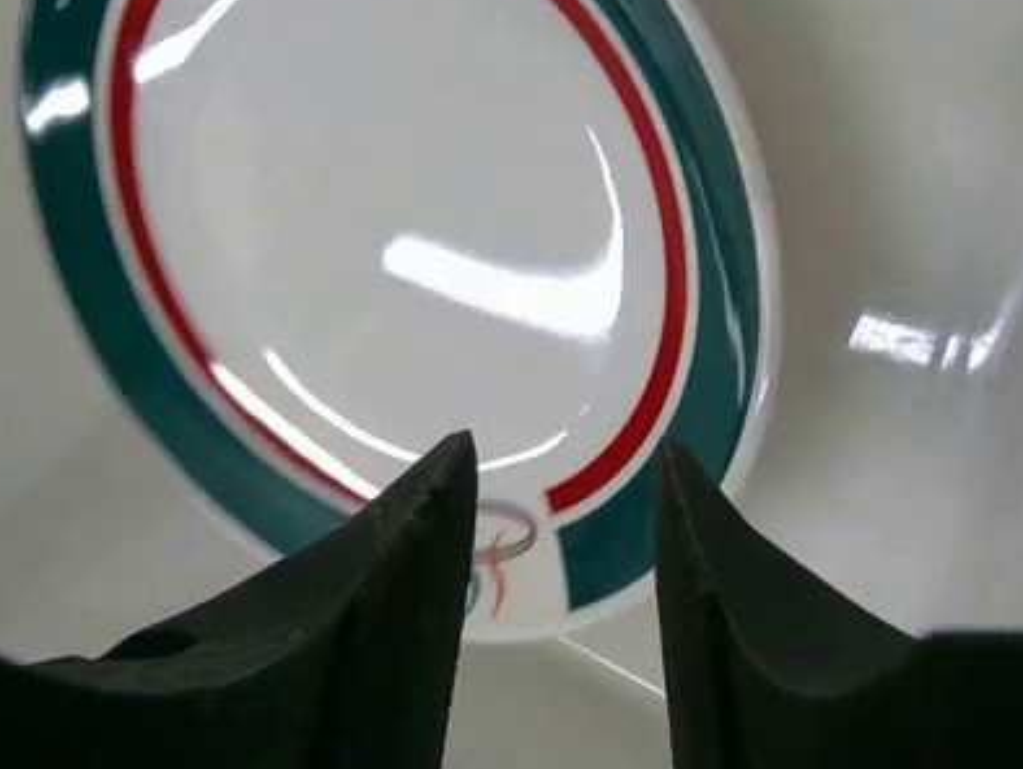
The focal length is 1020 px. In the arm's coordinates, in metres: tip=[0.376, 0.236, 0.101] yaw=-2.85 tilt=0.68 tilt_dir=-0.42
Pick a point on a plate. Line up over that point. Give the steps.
Plate: at (398, 175)
Where the gripper would land: (731, 315)
Offset right in the image ≈ -0.087 m
Offset up in the image ≈ 0.013 m
Image right, in the arm's axes = (cos(yaw), sin(yaw)) = (cos(-2.85), sin(-2.85)) = (-0.958, -0.287)
Image up, in the arm's axes = (-sin(yaw), cos(yaw)) = (0.287, -0.958)
Move = offset right × image right + offset up × image up = -0.087 × (-0.958, -0.287) + 0.013 × (0.287, -0.958) = (0.087, 0.013) m
Target = tip + move = (0.376, 0.236) + (0.087, 0.013) = (0.463, 0.249) m
Length of the move = √(0.087² + 0.013²) = 0.088 m
Lined up already (within 0.02 m)? 0.088 ≥ 0.02, so no
